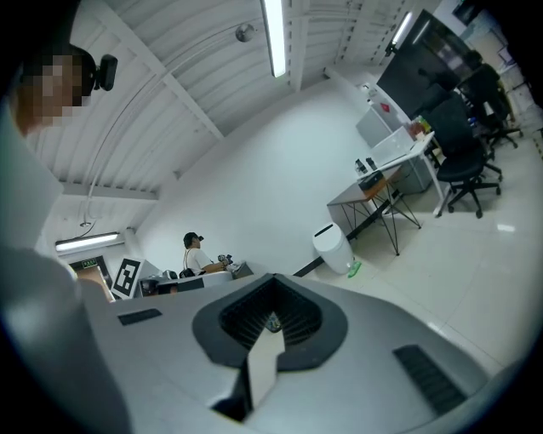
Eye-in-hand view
[request] Quick one: pixel [390, 210] nearer the lens than pixel [231, 136]?
[reply] Yes
[request] In this picture, how far from the camera is pixel [365, 214]? (in m)
[reply] Roughly 1.75 meters
[request] Range to pixel [357, 211]? (in m)
[reply] Roughly 1.77 meters
[request] Does pixel [311, 165] fall at a range of less than 3 meters from the camera?
[reply] Yes
[request] From where this photo was taken, how far away is pixel [297, 270]? (in m)
[reply] Roughly 1.96 meters
[request] distance pixel [231, 136] and pixel [365, 214]
(in m)
[reply] Roughly 2.56 meters
[request] How far is pixel [228, 105] from where the picture was taken? (in m)
[reply] Roughly 1.58 meters
[request] Work out how far pixel [228, 105] is from pixel [311, 165]. (in m)
[reply] Roughly 1.63 meters
